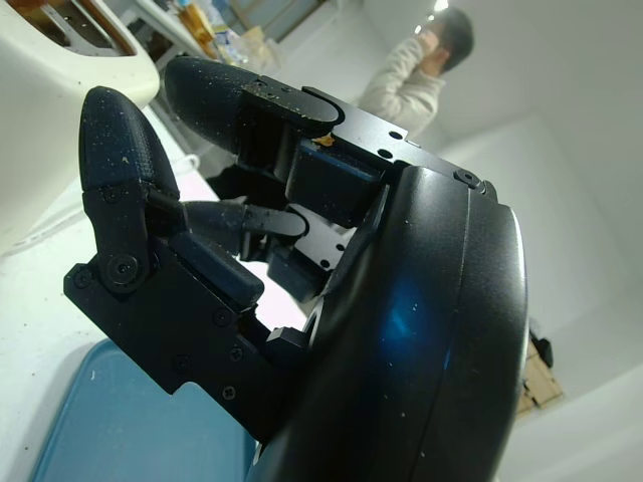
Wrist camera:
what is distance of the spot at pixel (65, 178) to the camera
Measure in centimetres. 16.4
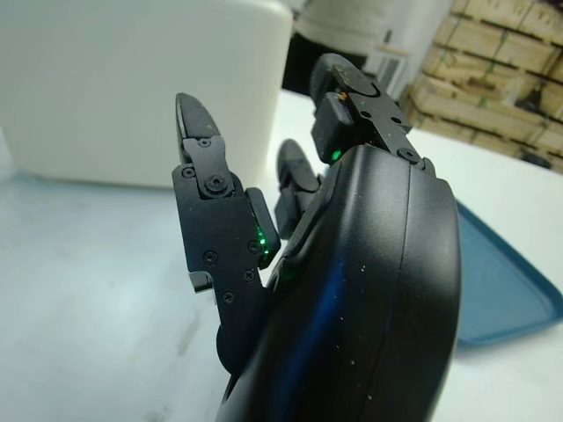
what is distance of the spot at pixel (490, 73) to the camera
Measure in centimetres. 144.9
